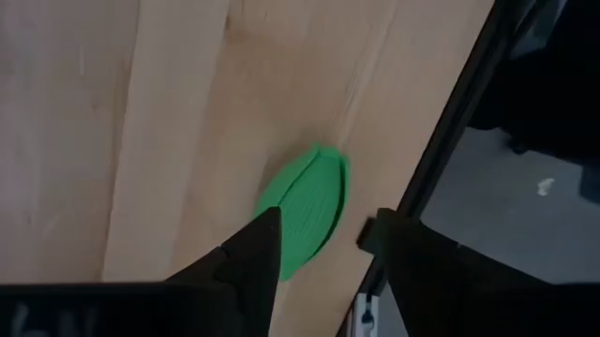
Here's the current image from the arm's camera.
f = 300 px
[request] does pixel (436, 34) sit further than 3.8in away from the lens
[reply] Yes
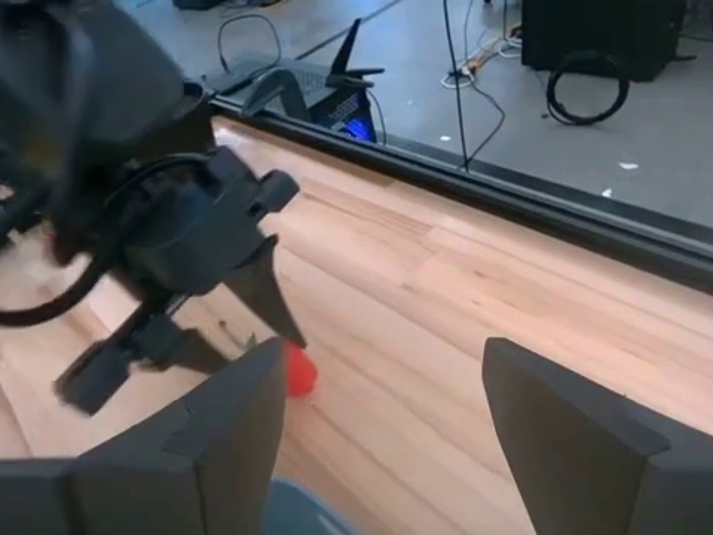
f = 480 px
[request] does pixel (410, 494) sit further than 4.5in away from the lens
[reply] Yes
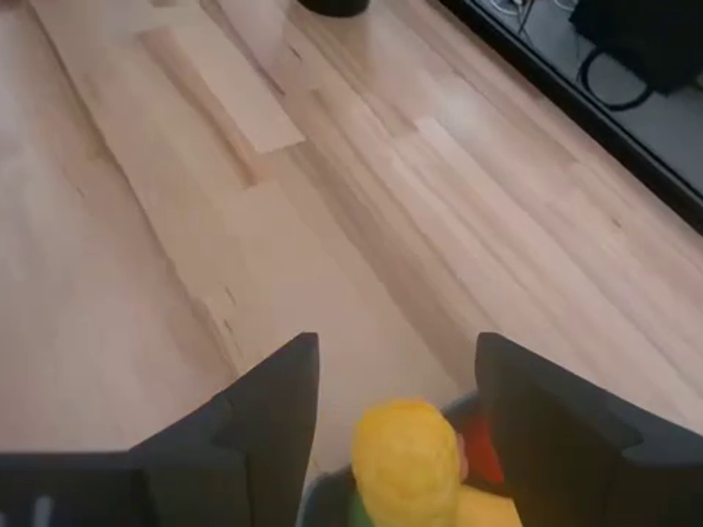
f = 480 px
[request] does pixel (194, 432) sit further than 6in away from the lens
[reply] No
